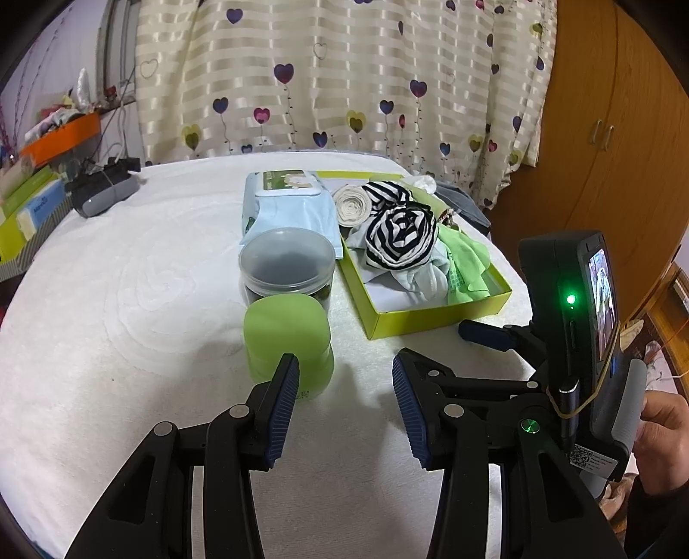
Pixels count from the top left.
Q1. How far away from the viewer does the spot at (252,191) sit, in cm? A rough figure will do. Return JSON.
A1. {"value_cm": 25}

Q2. Estimate the camera's range to the spot at (188,292). [cm] A rough figure will do. Return JSON.
A2. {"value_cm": 22}

Q3. Is the spot at (290,103) or the spot at (314,332) the nearer one? Return JSON.
A3. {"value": "spot at (314,332)"}

Q4. The spot at (480,423) vs the spot at (535,392), which is nearer the lens? Return JSON.
A4. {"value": "spot at (480,423)"}

